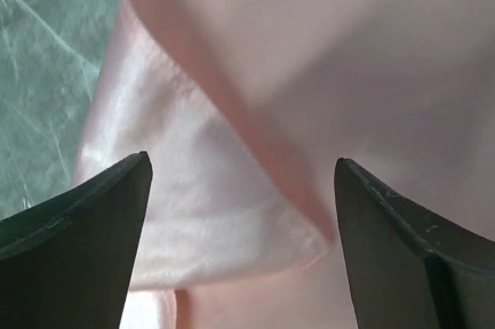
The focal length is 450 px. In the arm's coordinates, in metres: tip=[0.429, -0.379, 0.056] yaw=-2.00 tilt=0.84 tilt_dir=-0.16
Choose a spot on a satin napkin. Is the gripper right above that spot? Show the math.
Satin napkin: at (418, 25)
Spot straight below the gripper: (270, 148)
Gap right in the picture ≈ 0.056 m
Gap up in the picture ≈ 0.049 m
Picture right, in the arm's axes = (cos(yaw), sin(yaw)) = (cos(-2.00), sin(-2.00)) = (-0.416, -0.909)
Picture up, in the arm's axes = (-sin(yaw), cos(yaw)) = (0.909, -0.416)
Move = gap right × picture right + gap up × picture up = 0.056 × (-0.416, -0.909) + 0.049 × (0.909, -0.416) = (0.021, -0.071) m
Target = tip + move = (0.429, -0.379) + (0.021, -0.071) = (0.450, -0.450) m
Distance to move = √(0.021² + (-0.071)²) = 0.074 m
Lined up (within 0.02 m)? 0.074 ≥ 0.02, so no
